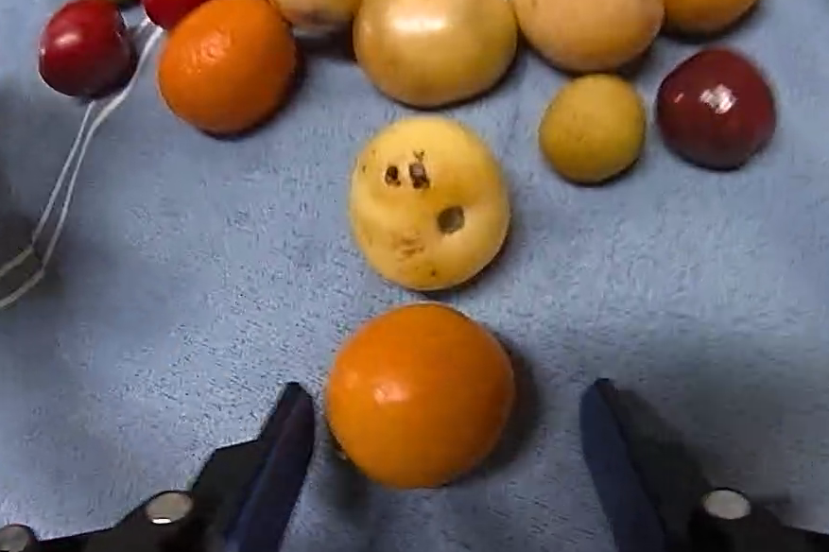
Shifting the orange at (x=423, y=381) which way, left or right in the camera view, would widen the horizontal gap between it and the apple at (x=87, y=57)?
right
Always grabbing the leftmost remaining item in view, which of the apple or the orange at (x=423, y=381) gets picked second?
the orange
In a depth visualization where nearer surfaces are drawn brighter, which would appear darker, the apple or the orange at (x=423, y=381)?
the apple
